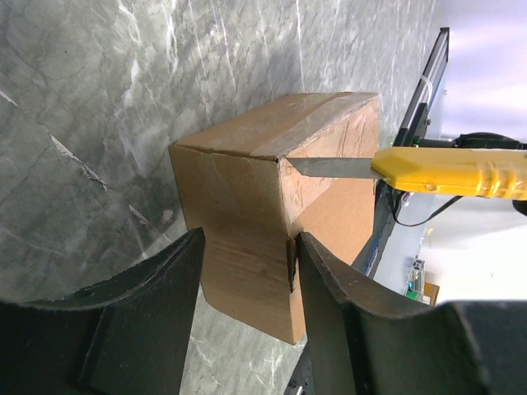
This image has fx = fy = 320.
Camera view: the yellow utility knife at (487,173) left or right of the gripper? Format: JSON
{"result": "right"}

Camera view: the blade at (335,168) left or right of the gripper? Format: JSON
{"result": "right"}

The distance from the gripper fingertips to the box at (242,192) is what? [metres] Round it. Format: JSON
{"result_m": 0.03}

